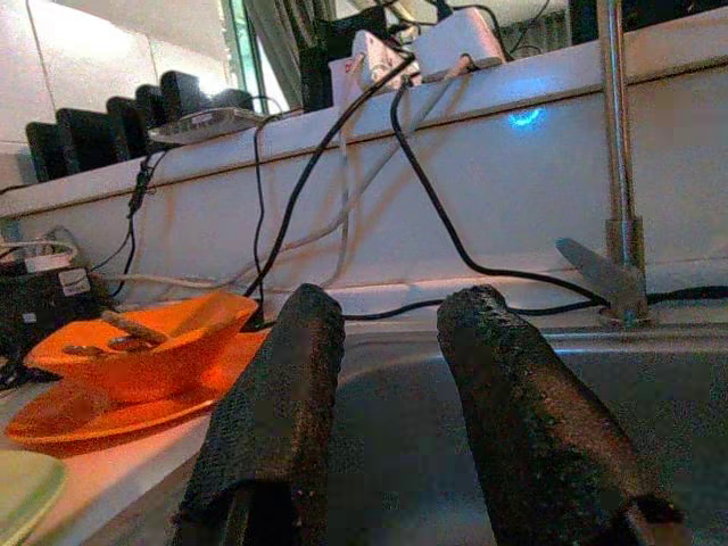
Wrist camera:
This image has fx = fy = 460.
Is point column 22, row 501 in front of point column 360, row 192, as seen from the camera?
yes
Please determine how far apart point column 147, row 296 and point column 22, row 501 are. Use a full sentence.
The 3D distance between point column 147, row 296 and point column 22, row 501 comes to 439 mm.
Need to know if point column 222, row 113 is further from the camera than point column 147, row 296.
no
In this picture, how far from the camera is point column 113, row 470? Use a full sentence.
By my estimate, point column 113, row 470 is 280 mm from the camera.
